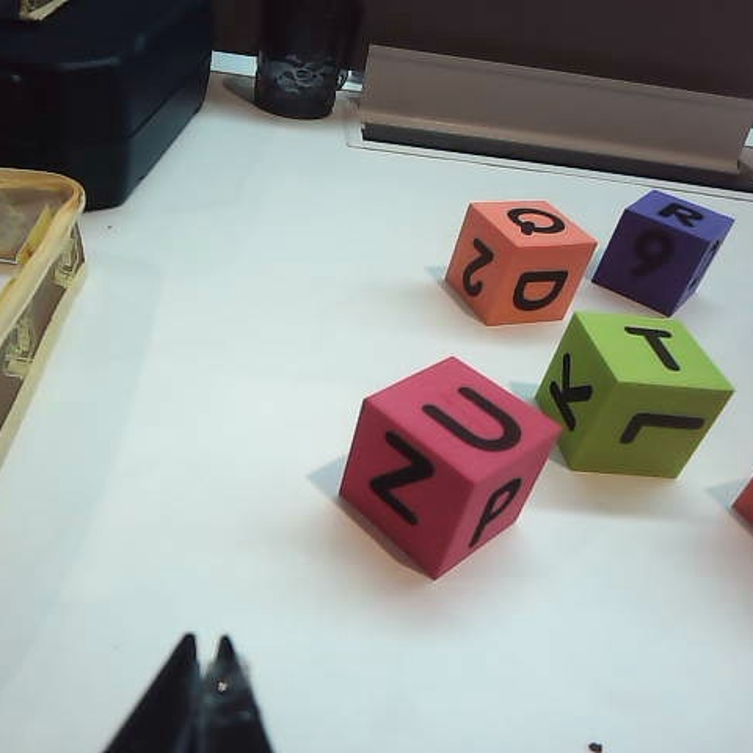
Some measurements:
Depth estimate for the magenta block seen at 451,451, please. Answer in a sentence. The estimated depth of the magenta block seen at 451,451 from the camera is 0.234 m.
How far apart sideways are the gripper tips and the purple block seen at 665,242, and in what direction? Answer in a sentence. The side offset from the fingertips to the purple block seen at 665,242 works out to 0.231 m to the right.
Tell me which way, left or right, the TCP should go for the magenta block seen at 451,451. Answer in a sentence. Relative to the end effector, the magenta block seen at 451,451 falls on the right.
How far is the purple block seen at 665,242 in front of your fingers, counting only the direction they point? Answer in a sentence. Looking down the gripper's axis, the fingertips are behind the purple block seen at 665,242 by 0.336 m.
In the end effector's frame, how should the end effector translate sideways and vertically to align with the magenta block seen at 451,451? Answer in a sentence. Aligning the claw with the magenta block seen at 451,451 in the end effector's frame takes 0.066 m to the right and 0.055 m down.
